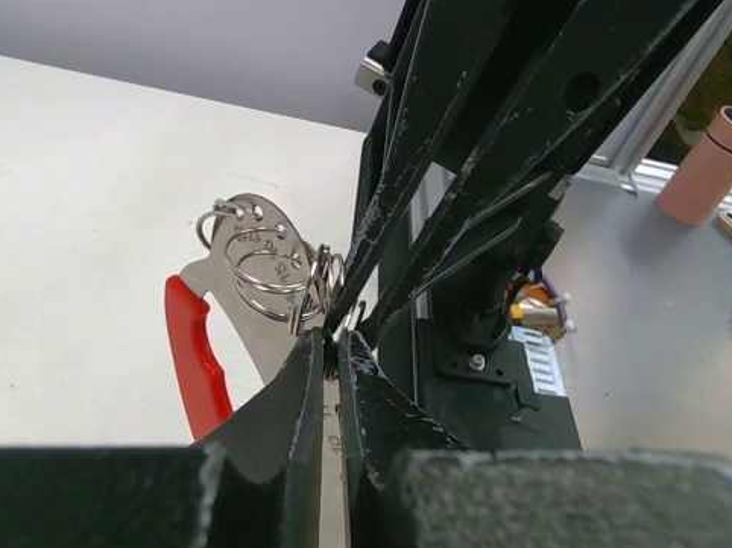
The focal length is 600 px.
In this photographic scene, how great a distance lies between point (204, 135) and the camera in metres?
0.645

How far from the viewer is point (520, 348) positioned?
0.531m

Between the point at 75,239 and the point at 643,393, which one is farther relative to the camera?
the point at 643,393

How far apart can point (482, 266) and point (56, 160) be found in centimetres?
41.5

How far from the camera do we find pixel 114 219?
20.74 inches

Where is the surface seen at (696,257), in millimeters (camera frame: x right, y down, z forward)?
(387, -20, 711)

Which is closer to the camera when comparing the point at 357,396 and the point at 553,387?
the point at 357,396

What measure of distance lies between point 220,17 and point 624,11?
647 mm

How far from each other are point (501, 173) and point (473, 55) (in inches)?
1.12

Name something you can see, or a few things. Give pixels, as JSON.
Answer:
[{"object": "keyring", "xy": [261, 267]}]

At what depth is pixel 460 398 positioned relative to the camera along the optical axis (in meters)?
0.480

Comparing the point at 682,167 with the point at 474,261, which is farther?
the point at 682,167

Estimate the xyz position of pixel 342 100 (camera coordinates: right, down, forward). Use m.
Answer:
(-0.031, -0.221, 0.759)

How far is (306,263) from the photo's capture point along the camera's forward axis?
156 millimetres

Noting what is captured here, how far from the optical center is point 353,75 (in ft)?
2.413

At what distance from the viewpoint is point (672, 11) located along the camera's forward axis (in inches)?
5.07

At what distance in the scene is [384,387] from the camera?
0.344 ft

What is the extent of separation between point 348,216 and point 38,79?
1.259 feet
